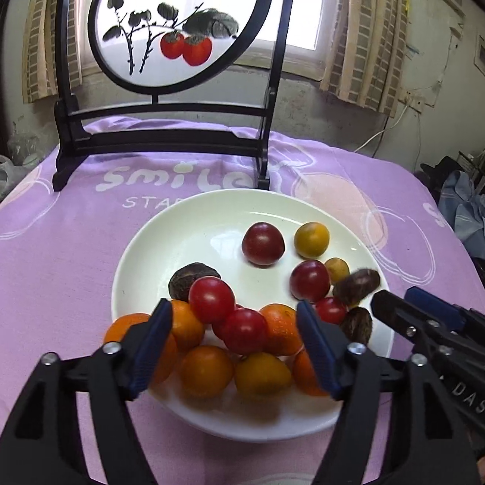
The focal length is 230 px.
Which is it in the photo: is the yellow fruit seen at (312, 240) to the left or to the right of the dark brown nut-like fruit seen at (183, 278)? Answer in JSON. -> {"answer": "right"}
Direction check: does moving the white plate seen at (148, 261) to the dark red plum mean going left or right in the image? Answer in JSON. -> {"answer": "right"}
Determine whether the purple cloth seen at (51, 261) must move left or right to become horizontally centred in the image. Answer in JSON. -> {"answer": "right"}
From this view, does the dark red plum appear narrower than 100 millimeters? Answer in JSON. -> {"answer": true}
